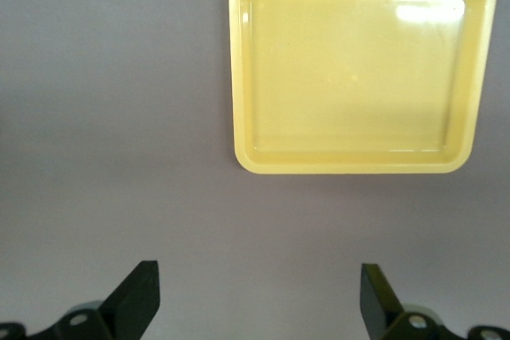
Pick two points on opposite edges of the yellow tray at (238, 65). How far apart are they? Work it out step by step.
Real size: about 33.8 cm
Opposite edges: (231, 71), (484, 71)
Apparent size = 484 - 231 = 253 px
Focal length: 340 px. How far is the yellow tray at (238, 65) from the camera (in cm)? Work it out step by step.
Depth = focal length * real size / apparent size = 340 * 33.8 / 253 = 45.4 cm
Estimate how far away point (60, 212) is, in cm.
52.7
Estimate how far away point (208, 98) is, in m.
0.481
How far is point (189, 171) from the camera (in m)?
0.511
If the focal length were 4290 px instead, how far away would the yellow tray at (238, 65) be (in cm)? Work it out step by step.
Depth = focal length * real size / apparent size = 4290 * 33.8 / 253 = 573.1 cm
